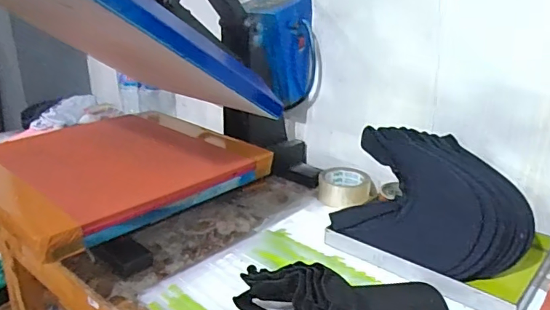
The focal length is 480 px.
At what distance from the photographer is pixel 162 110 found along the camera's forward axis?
1315mm

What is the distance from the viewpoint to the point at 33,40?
1456 mm

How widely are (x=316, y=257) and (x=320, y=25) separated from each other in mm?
455

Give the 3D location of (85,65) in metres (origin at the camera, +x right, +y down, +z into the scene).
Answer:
(-0.623, -0.295, 1.572)

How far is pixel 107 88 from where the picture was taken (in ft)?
4.96

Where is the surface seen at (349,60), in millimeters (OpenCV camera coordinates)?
(144, -181, 921)

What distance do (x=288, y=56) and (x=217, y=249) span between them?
1.304ft

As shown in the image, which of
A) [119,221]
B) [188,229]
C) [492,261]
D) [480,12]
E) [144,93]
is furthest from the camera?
[144,93]

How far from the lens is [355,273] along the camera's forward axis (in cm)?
71.8

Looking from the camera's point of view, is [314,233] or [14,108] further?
[14,108]

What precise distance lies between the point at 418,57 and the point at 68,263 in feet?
2.20

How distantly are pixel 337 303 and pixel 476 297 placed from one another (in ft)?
0.75

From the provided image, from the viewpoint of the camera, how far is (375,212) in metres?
0.78

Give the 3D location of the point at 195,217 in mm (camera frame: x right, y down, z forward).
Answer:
(-147, 116, 883)

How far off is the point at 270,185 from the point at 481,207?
1.505ft

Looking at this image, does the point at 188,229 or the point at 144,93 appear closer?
the point at 188,229

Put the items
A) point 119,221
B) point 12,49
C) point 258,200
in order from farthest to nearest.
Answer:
point 12,49 > point 258,200 > point 119,221

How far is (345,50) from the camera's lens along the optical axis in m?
0.92

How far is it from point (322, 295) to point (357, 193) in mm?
414

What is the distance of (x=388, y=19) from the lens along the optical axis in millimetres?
853

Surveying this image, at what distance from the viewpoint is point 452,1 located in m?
0.78

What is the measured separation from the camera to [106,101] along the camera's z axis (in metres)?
1.58

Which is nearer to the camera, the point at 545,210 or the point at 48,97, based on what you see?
the point at 545,210
